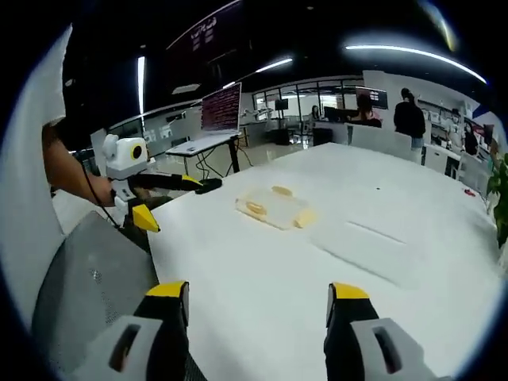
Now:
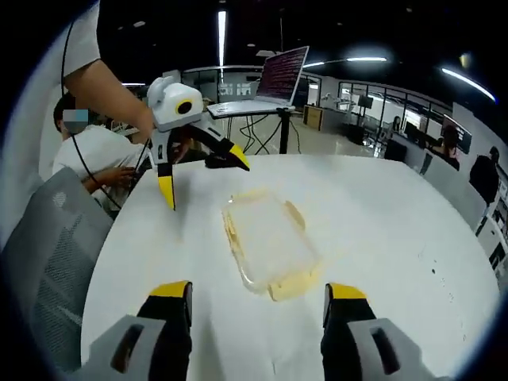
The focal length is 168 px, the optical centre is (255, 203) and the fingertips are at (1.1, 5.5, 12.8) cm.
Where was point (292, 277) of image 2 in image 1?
[302, 214]
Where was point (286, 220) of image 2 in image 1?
[278, 197]
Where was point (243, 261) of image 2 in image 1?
[270, 221]
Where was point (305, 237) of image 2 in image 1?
[295, 199]
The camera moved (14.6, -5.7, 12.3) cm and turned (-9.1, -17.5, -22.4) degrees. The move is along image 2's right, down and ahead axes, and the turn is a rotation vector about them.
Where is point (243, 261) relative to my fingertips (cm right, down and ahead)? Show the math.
Same point in image 1: (270, 221)
Lens distortion: small
With the camera's turn undone = (270, 221) rotated by (9.1, 17.5, 22.4) degrees = (320, 210)
Shift in x = 320 - 243 = 77 px
Pixels from centre = 320 - 255 = 65 px
Depth = (focal length * move right - pixels from centre * move ahead) / shift = (168 * 14.6 - 65 * 12.3) / 77 = (2452.8 - 799.5) / 77 = 1653.3 / 77 = 21.5 cm
Right of the camera ~ -1.6 cm
Down from the camera ~ 7.8 cm
Offset = (right, down, depth) - fingertips = (-1.6, 7.8, 21.5) - (1.1, 5.5, 12.8) = (-2.7, 2.3, 8.7) cm
If I closed now, would that point be between the fingertips? no
